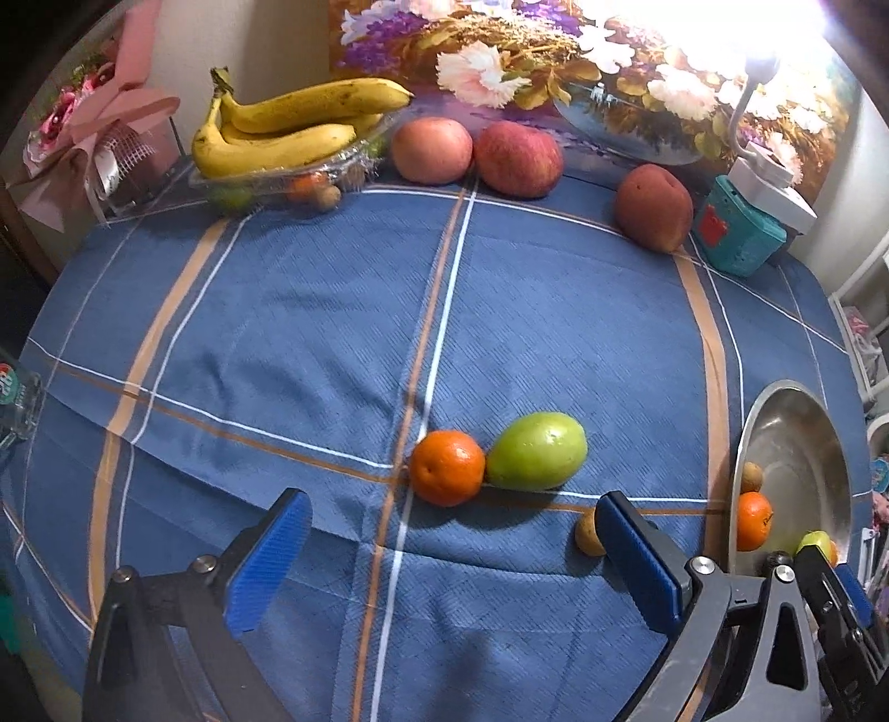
Operator: Would the reddish fruit at [654, 207] need a longer hook than the orange at [448, 469] to pull it in to the camera?
Robot: yes
Operator: Towing the reddish fruit at [654, 207] and the orange at [448, 469] away from the lens together, is the reddish fruit at [654, 207] the trailing one?
Robot: no
Operator: Suppose the orange at [448, 469] and the reddish fruit at [654, 207] swapped spots. In the image, which side of the orange at [448, 469] would the reddish fruit at [654, 207] then be on: left or right?
Robot: left
Operator: Would choosing the reddish fruit at [654, 207] be an error if the request was for whichever of the reddish fruit at [654, 207] and the orange at [448, 469] is further left in the image?
Robot: yes
